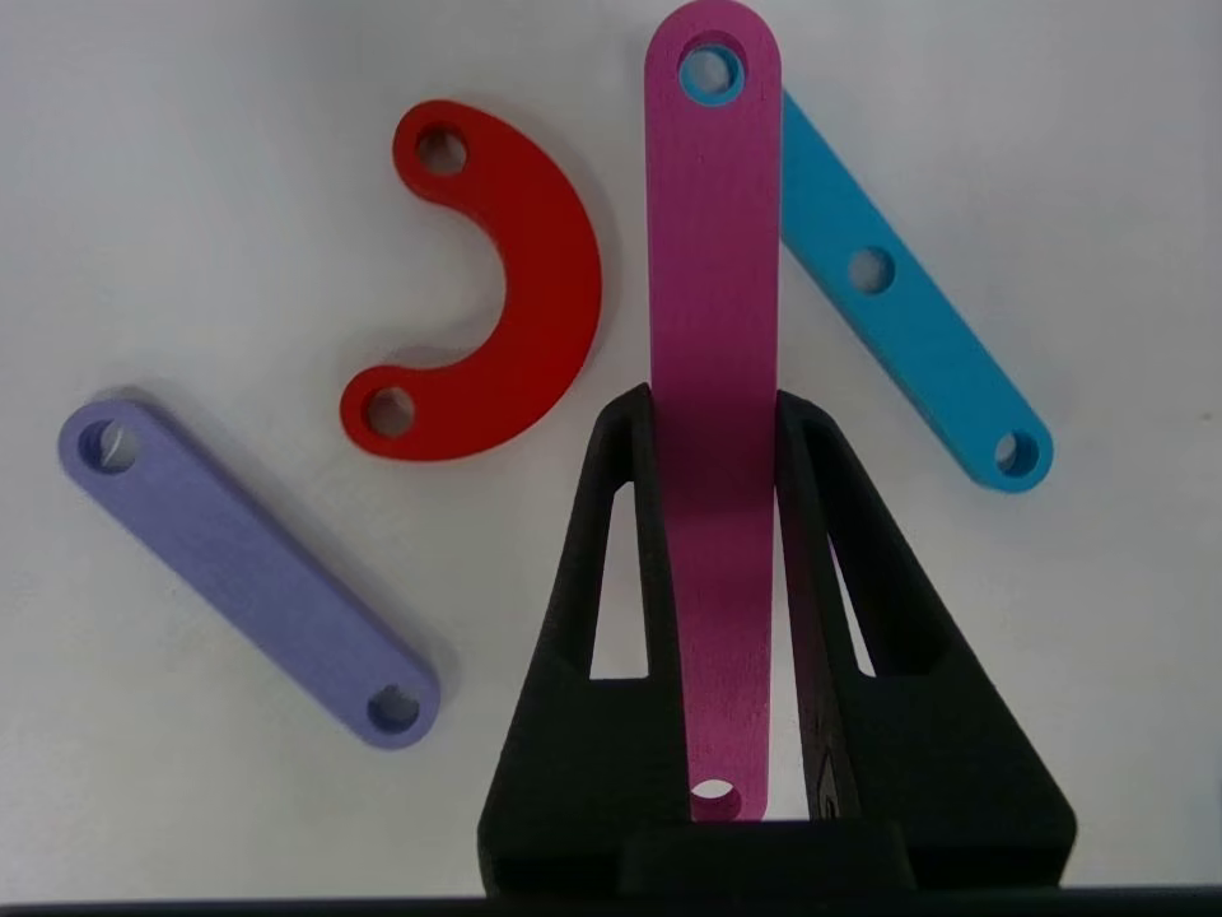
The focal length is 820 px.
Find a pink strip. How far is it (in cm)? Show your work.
Pixel: (712, 317)
Edge pixels: (654, 410), (775, 410)
Apparent size = 775 - 654 = 121 px
Actual size ≈ 1.8 cm
Depth = focal length * actual size / apparent size = 820 * 1.8 / 121 = 12.2 cm
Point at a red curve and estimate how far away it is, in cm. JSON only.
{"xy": [551, 289], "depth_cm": 15.9}
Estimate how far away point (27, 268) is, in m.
0.153
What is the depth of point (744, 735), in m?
0.133
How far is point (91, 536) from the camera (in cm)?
15.7
